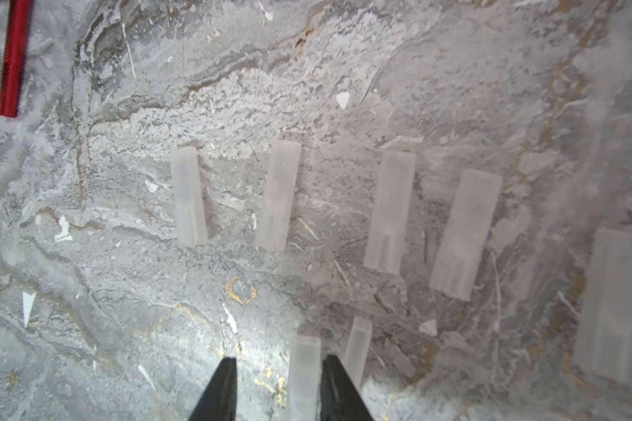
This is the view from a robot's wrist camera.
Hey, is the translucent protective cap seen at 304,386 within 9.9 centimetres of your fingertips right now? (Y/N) Y
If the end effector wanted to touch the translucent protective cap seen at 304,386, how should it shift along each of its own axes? 0.9 centimetres to the right, 3.5 centimetres down, 2.0 centimetres forward
